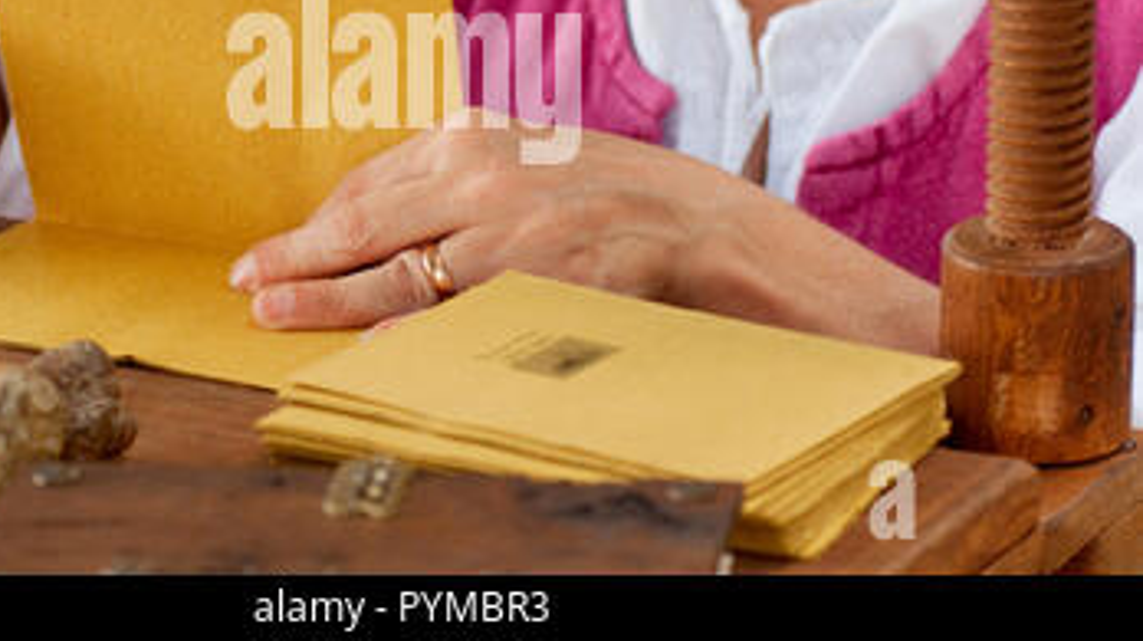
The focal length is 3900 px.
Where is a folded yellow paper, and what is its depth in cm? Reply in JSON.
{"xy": [628, 399], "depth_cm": 115.0}
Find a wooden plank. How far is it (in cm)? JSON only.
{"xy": [353, 544], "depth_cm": 107.7}
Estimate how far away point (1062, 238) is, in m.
1.18
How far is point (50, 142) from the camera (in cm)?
137.9
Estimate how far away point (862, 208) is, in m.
1.61
